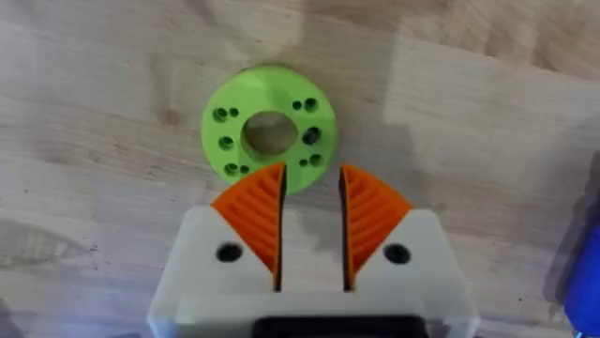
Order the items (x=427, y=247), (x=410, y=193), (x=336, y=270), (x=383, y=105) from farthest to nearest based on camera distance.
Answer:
(x=336, y=270) > (x=410, y=193) > (x=383, y=105) > (x=427, y=247)

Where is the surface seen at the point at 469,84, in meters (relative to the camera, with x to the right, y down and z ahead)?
(0.118, -0.057, 0.246)

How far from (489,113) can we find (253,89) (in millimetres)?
174

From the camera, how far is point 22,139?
24.6cm

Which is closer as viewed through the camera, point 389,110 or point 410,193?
point 389,110

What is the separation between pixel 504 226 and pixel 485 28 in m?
0.16

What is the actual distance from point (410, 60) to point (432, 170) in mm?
87

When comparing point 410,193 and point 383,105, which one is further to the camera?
point 410,193

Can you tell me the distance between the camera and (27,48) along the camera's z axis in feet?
0.73

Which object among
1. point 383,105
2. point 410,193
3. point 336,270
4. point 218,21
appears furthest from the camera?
point 336,270

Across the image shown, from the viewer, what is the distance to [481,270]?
0.31 m

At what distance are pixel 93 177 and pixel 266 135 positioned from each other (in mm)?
137

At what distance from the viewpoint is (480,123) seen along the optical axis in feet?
0.84

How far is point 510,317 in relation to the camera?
1.080 ft

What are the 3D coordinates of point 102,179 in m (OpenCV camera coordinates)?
(-0.153, 0.012, 0.261)

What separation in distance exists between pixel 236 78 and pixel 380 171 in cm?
12.8

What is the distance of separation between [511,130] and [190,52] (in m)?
0.24

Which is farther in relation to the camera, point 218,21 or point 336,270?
point 336,270

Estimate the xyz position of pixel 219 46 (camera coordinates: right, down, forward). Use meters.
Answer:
(-0.056, -0.078, 0.228)

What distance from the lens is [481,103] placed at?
0.824ft

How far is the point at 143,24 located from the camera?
8.71 inches

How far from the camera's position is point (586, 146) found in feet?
0.88

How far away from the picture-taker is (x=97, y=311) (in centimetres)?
31.2
